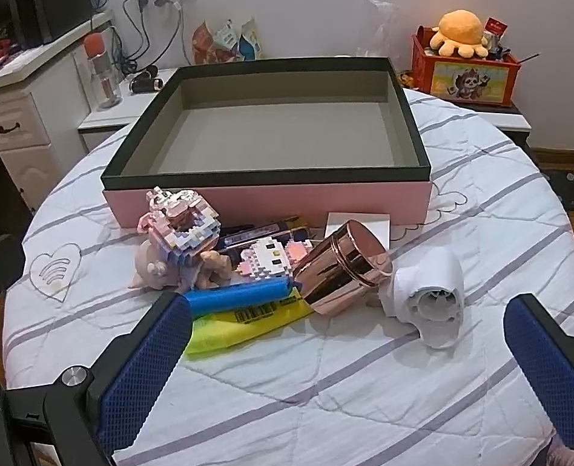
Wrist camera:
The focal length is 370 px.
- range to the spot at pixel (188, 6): 113.5 cm
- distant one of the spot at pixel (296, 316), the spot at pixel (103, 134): the spot at pixel (103, 134)
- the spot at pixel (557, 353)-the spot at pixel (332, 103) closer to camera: the spot at pixel (557, 353)
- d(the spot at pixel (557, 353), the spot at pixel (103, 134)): 128.6 cm
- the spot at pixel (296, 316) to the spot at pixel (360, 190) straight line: 10.8 cm
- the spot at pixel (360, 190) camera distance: 28.5 cm
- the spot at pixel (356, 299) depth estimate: 23.9 cm
